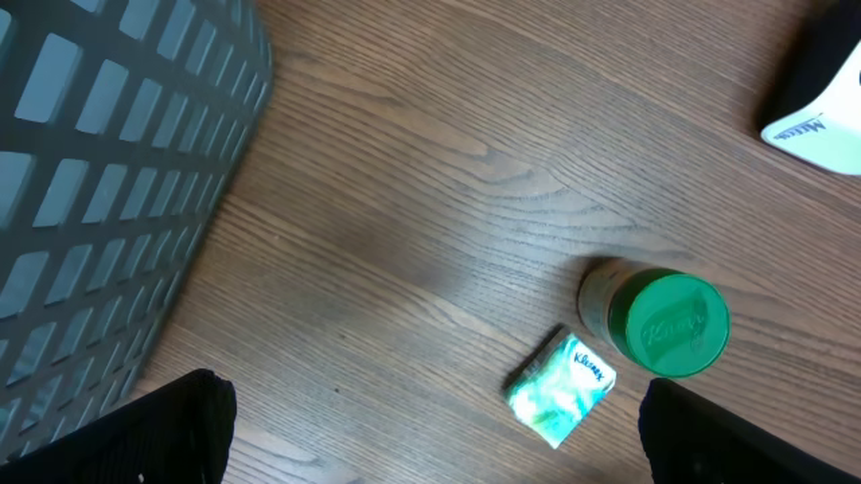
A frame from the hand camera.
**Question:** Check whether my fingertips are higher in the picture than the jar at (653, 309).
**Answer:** nope

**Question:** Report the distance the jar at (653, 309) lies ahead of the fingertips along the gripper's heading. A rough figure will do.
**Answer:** approximately 15 centimeters

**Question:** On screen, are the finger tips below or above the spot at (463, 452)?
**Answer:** above

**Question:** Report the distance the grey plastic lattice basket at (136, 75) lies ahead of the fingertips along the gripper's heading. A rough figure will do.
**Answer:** approximately 10 centimeters

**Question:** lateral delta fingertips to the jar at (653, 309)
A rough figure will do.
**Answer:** right by 13 centimeters

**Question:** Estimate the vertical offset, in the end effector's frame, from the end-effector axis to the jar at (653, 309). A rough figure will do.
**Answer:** down by 8 centimeters

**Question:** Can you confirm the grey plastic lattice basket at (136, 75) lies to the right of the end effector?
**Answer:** nope

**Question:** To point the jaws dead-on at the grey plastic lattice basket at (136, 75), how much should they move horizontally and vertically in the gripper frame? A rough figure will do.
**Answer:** left by 11 centimeters, then up by 6 centimeters

